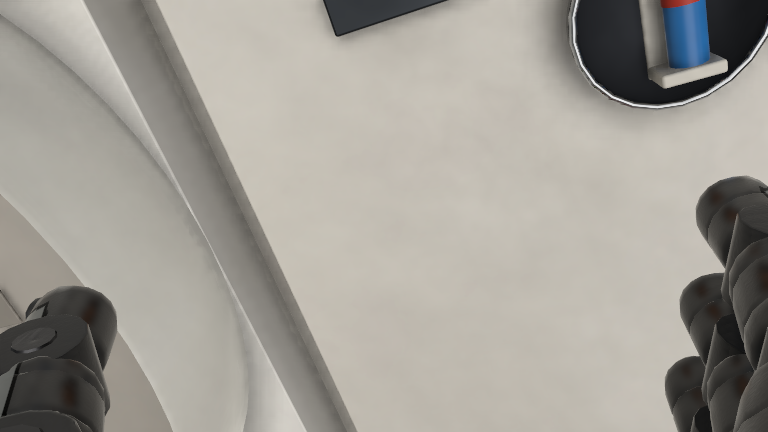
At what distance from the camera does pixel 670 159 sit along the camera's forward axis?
1.348ft

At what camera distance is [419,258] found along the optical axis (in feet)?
1.535

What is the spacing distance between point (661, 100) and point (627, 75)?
0.094ft

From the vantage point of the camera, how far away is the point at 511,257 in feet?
1.508

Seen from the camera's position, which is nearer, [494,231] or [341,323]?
[494,231]

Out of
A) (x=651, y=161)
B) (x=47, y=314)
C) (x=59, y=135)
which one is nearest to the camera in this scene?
(x=47, y=314)

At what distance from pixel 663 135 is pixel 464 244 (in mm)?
166

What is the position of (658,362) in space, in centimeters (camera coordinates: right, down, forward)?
(24.0, 12.8, 49.3)

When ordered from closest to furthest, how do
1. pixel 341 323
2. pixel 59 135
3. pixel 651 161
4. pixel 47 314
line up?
pixel 47 314
pixel 59 135
pixel 651 161
pixel 341 323

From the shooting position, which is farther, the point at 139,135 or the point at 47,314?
the point at 139,135

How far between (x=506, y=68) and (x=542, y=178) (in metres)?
0.089

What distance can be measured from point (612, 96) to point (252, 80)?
0.249 meters

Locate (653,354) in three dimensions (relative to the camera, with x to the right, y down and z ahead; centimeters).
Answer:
(23.4, 12.0, 49.0)

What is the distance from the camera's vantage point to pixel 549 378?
0.512m

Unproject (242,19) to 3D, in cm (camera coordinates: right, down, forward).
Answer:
(-9.9, -13.7, 39.4)

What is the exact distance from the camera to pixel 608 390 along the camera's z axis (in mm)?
513

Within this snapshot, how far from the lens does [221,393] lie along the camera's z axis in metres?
0.472

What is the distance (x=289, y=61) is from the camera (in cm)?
40.4

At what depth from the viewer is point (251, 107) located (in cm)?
42.2

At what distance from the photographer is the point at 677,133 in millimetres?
402

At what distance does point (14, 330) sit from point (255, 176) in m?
0.337

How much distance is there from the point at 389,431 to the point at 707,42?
1.416ft

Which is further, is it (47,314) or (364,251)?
(364,251)
